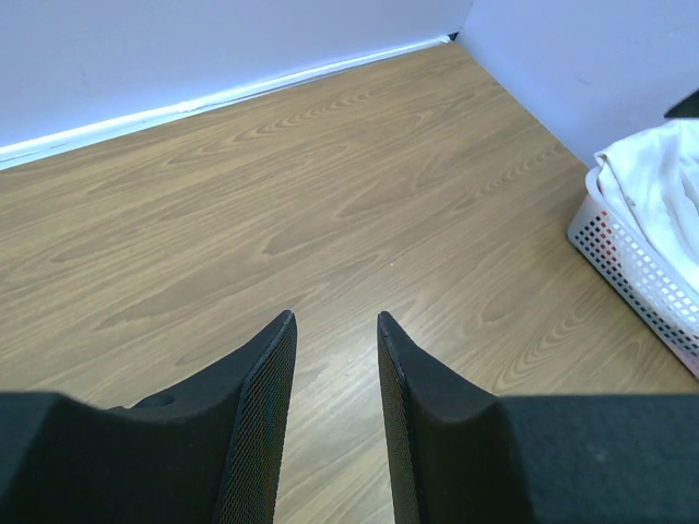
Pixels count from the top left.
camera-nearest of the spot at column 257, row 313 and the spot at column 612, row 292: spot at column 257, row 313
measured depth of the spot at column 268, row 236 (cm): 51.6
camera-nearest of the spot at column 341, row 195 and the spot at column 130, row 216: spot at column 130, row 216
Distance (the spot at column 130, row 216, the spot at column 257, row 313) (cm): 18.9
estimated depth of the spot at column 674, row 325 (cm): 53.0
